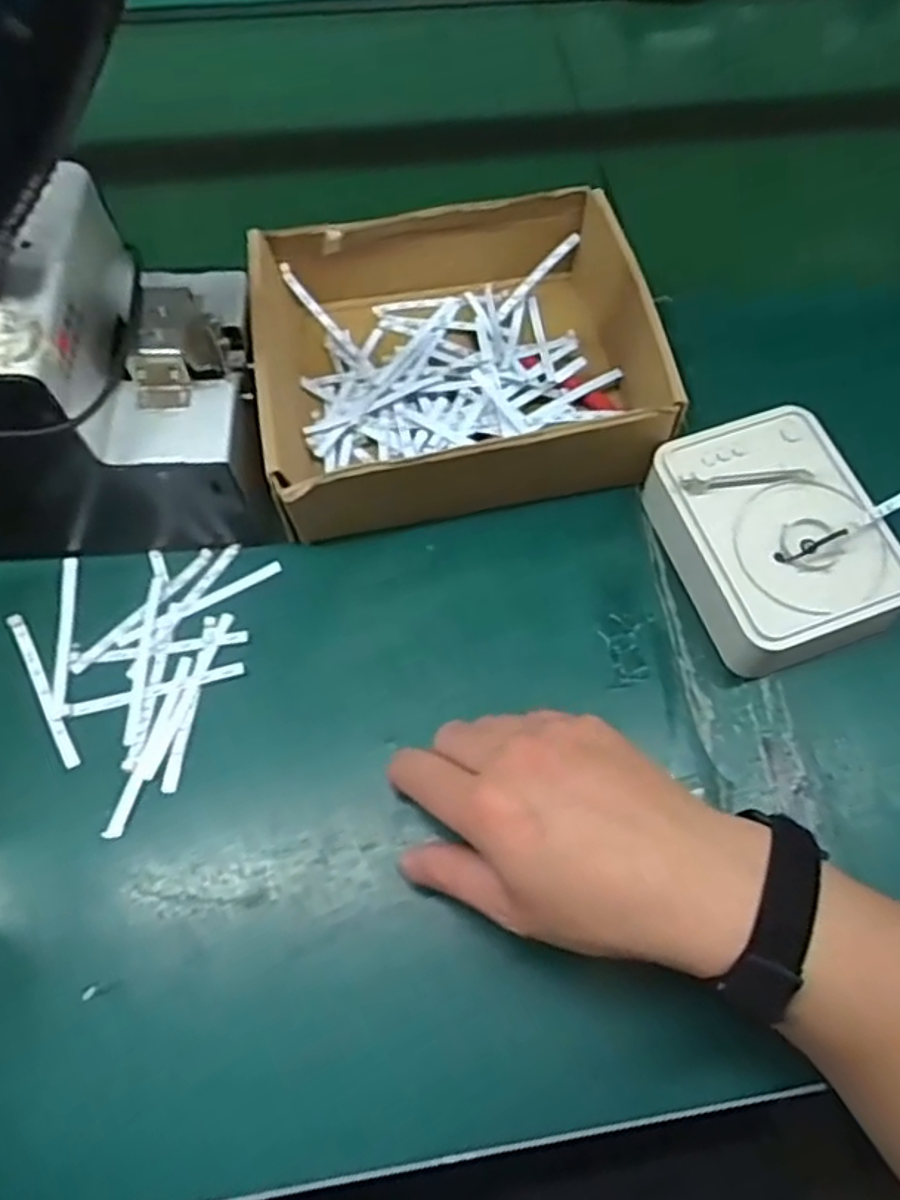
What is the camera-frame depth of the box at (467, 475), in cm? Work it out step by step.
Edge pixels: (256, 397), (670, 343)
True span across the line of sight ≈ 24.0 cm
Span in the image = √((670 − 256)² + (397 − 343)²) = 418 px
Focal length ≈ 820 px
Depth = focal length × true span / span in the image = 820 × 24.0 / 418 = 47.1 cm
